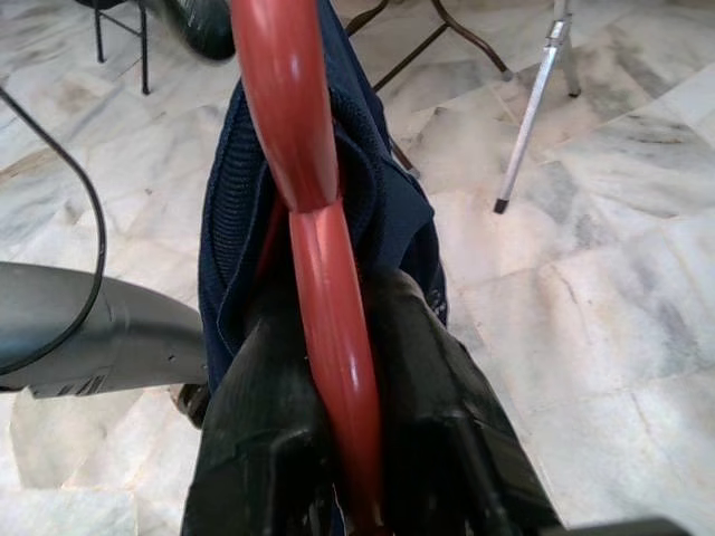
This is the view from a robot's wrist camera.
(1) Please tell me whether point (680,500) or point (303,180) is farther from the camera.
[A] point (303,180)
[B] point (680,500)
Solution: B
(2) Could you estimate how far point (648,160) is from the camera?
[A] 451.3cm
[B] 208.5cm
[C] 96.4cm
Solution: C
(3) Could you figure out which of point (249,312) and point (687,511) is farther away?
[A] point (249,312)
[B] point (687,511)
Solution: B
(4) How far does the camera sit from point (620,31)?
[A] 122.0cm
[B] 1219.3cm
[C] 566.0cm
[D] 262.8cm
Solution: A
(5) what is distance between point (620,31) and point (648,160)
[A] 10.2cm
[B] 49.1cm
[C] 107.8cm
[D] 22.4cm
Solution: B
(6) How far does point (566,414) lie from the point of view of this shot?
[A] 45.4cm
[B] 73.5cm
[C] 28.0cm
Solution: B
